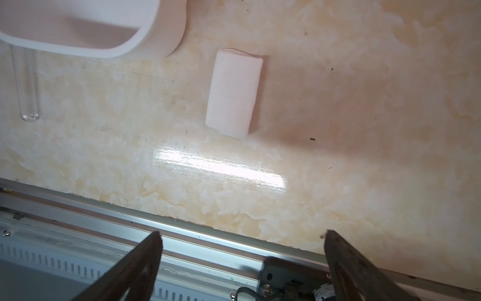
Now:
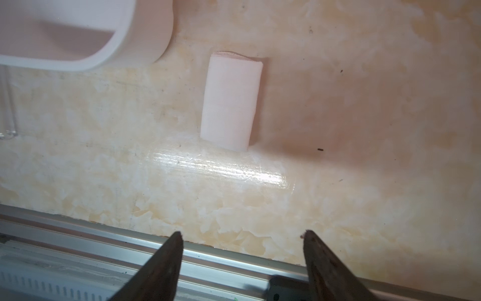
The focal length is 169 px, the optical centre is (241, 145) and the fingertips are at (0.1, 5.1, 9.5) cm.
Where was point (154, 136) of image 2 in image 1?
[163, 123]
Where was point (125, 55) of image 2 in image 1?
[144, 48]
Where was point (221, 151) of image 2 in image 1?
[223, 138]
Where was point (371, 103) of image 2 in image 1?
[358, 99]
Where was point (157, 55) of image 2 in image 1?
[170, 49]
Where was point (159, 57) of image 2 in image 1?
[172, 52]
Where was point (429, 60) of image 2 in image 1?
[408, 61]
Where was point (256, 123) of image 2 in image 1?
[256, 114]
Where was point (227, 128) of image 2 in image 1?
[229, 117]
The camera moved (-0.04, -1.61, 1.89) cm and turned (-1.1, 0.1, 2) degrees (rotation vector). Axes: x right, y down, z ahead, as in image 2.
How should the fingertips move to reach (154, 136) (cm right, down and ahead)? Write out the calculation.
Match in image 1: (163, 123)
Lens distortion: small, but non-square pixels can throw off triangulation
Depth ≈ 17.8 cm
Right of the camera = (x - centre x) · depth / focal length = (154 - 241) · 17.8 / 169 = -9.2 cm
Down from the camera = (y - centre y) · depth / focal length = (136 - 145) · 17.8 / 169 = -0.9 cm
Offset = (right, down, depth) - fingertips = (-9.2, -0.9, 17.8) - (0.1, 5.1, 9.5) = (-9.3, -6.0, 8.3) cm
Is that point where the fingertips would close? no
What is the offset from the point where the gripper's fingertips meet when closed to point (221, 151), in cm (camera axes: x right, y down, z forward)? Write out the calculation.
Match in image 1: (223, 138)
Lens distortion: small, but non-square pixels can throw off triangulation
Depth ≈ 17.4 cm
Right of the camera = (x - centre x) · depth / focal length = (221 - 241) · 17.4 / 169 = -2.1 cm
Down from the camera = (y - centre y) · depth / focal length = (151 - 145) · 17.4 / 169 = 0.6 cm
Offset = (right, down, depth) - fingertips = (-2.1, 0.6, 17.4) - (0.1, 5.1, 9.5) = (-2.2, -4.5, 7.9) cm
Is that point where the fingertips would close? no
